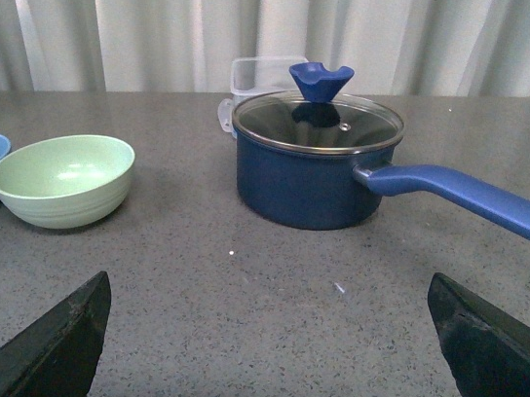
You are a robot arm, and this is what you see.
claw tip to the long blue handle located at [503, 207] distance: 218 mm
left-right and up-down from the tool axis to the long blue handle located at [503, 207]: 164 mm right; 58 mm down
